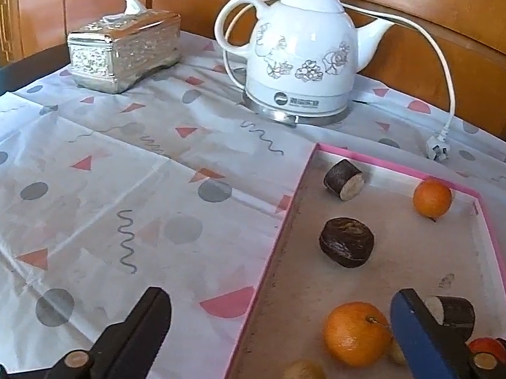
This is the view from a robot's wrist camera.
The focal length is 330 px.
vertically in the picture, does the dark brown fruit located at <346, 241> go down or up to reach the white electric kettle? Up.
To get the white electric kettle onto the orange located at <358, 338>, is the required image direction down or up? Down.
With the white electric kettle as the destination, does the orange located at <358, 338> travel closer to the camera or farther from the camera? Farther.
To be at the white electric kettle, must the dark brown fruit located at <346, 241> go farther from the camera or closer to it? Farther.
